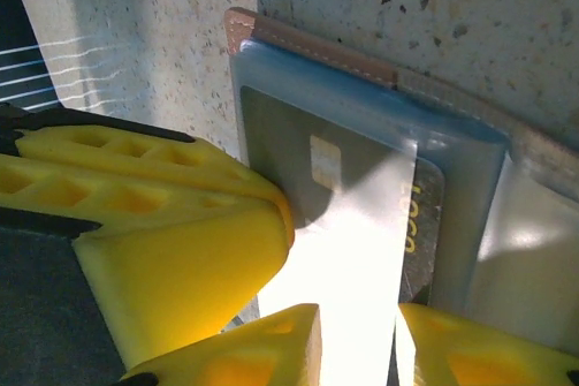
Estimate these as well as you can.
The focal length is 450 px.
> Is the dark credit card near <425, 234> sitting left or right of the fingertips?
Right
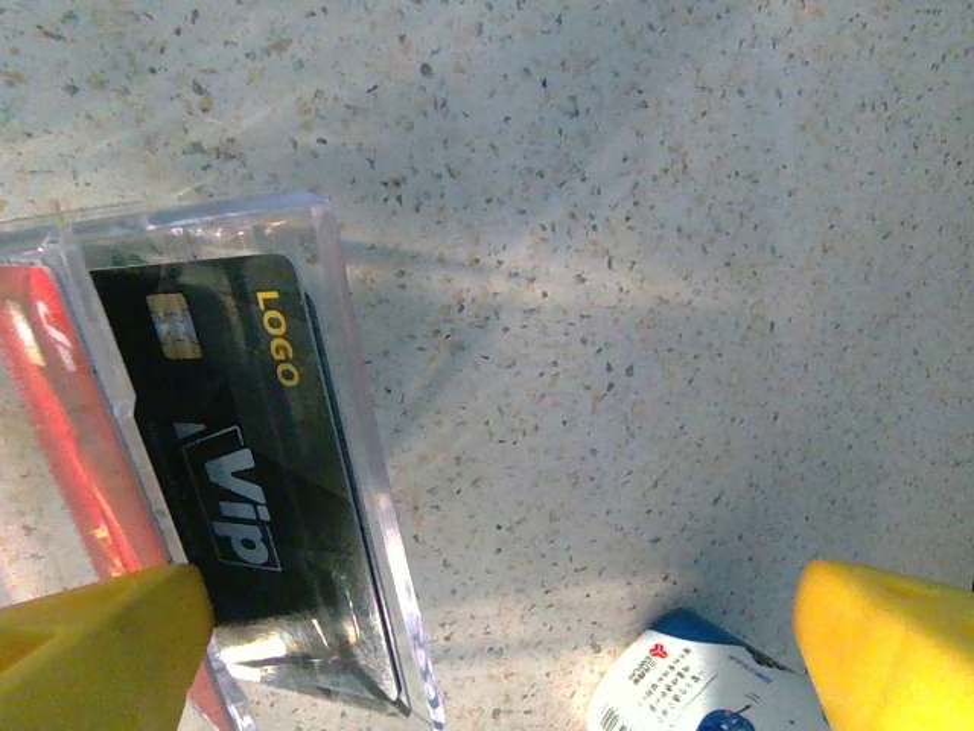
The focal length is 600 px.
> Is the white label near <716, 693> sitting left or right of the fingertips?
Right
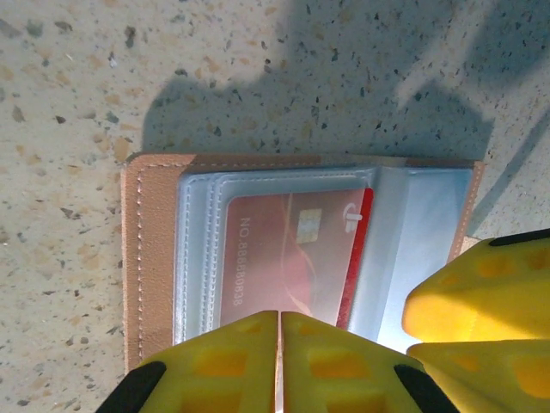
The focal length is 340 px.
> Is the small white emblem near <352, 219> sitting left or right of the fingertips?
Right
